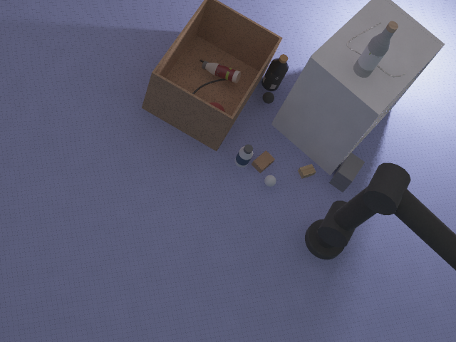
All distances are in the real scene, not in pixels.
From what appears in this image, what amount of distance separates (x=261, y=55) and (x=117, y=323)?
3.585 feet

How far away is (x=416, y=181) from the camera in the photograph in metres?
2.838

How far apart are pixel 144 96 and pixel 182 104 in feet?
0.493

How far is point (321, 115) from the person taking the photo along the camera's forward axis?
2578 mm

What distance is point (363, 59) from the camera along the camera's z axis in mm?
2391

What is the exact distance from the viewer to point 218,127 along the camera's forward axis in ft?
8.432

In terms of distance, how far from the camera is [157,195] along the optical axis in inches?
100.54

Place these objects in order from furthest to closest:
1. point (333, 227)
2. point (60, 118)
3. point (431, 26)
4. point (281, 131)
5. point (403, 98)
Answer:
point (431, 26)
point (403, 98)
point (281, 131)
point (60, 118)
point (333, 227)

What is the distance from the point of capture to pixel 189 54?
9.317 ft

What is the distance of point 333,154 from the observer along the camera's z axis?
267.1 centimetres

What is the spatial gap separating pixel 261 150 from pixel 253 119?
12.7cm

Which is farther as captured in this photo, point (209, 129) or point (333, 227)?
point (209, 129)

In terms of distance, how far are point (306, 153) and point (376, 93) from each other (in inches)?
16.56

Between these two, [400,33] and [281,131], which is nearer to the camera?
[400,33]

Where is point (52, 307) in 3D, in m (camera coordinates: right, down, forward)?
(-0.519, 0.403, 2.303)

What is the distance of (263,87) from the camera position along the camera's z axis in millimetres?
2857

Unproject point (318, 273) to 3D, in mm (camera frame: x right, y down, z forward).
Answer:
(297, 337, 2570)
